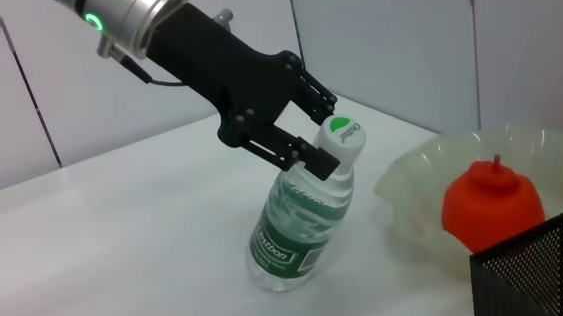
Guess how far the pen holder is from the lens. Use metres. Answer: The depth is 0.384 meters.
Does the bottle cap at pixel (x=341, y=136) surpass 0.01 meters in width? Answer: Yes.
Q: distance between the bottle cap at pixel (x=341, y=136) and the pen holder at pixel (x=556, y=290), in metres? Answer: Looks like 0.172 meters.
